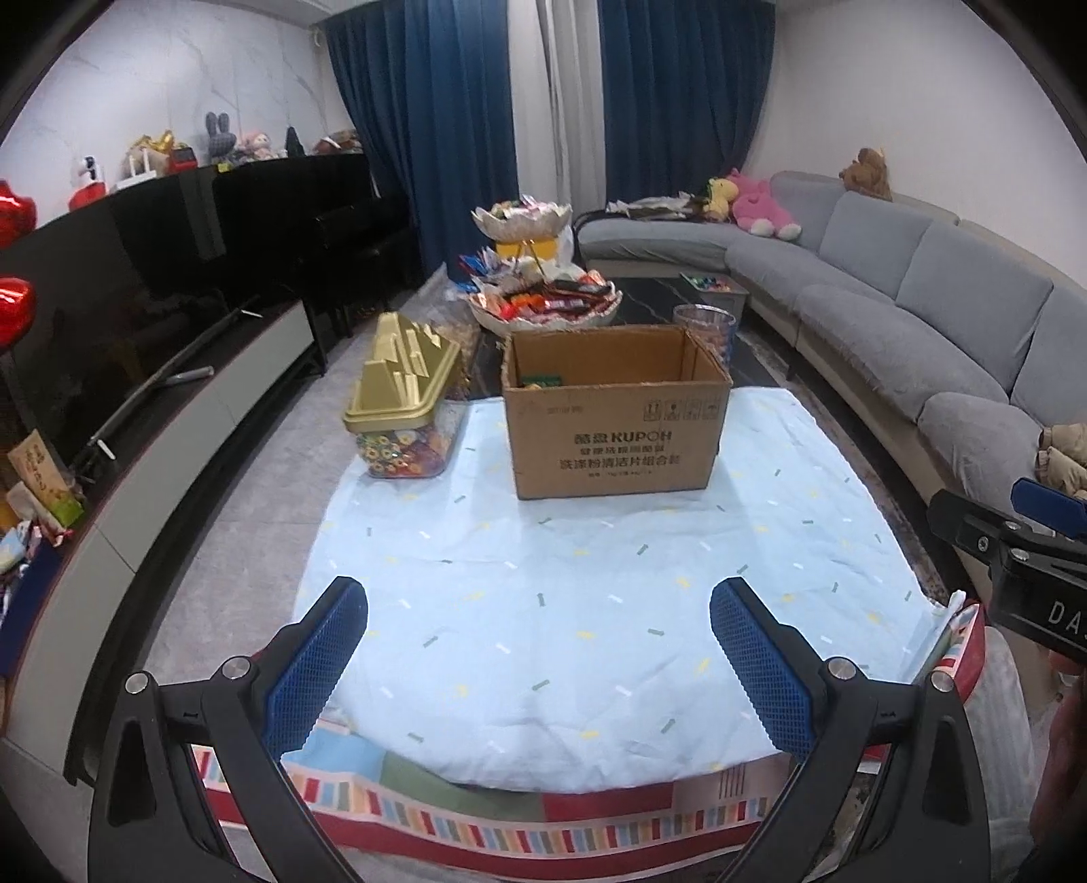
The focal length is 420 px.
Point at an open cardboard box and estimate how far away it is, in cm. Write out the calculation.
Location: (612, 422)
Edges: (505, 416), (727, 404)
Size in the image = sqrt((727 - 505)^2 + (416 - 404)^2) = 222 px
True size: about 22.9 cm
Depth = focal length * true size / size in the image = 420 * 22.9 / 222 = 43.3 cm
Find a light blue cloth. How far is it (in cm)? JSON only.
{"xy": [578, 598], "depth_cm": 38.6}
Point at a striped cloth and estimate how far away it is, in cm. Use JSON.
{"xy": [517, 809], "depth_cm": 27.9}
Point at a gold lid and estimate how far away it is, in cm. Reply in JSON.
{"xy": [401, 401], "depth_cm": 47.7}
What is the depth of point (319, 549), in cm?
44.6
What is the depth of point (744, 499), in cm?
46.4
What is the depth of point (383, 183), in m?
2.251
